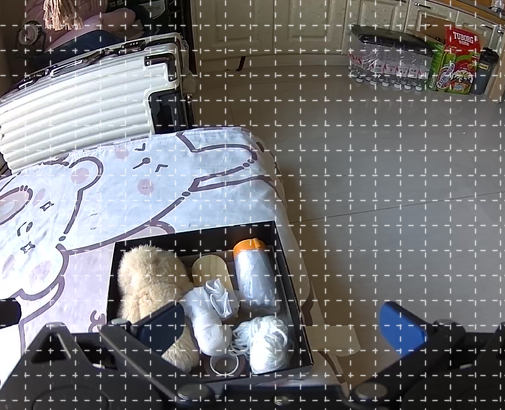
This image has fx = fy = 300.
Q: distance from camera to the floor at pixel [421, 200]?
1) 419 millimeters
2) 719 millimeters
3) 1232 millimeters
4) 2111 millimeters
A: 2) 719 millimeters
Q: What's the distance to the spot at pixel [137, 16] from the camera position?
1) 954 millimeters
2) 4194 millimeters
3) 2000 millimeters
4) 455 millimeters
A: 1) 954 millimeters
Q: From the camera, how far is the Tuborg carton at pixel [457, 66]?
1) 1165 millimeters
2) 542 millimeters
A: 1) 1165 millimeters
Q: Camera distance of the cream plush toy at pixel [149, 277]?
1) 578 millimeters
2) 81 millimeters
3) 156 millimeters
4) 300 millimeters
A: 4) 300 millimeters
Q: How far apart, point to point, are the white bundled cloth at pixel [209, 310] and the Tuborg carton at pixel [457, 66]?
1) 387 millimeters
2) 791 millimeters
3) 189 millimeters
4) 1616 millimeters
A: 4) 1616 millimeters
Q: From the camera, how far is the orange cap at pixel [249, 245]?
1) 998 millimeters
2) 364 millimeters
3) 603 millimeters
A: 2) 364 millimeters
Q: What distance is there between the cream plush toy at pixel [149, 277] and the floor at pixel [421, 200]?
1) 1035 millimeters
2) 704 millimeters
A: 2) 704 millimeters
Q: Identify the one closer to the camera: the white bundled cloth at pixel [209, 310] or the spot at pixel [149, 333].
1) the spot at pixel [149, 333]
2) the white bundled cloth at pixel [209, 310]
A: 1) the spot at pixel [149, 333]
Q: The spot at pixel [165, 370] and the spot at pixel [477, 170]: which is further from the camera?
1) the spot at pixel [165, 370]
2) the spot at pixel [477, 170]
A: 2) the spot at pixel [477, 170]
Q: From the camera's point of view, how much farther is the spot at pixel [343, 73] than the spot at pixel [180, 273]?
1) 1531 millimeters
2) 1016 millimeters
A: 2) 1016 millimeters
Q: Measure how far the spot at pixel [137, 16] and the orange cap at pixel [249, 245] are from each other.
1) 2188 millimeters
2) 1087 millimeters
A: 2) 1087 millimeters
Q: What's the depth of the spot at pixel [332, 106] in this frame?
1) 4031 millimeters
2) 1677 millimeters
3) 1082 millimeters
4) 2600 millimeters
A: 3) 1082 millimeters
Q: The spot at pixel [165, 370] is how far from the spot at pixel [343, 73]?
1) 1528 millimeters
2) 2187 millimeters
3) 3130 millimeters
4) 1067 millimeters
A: 1) 1528 millimeters
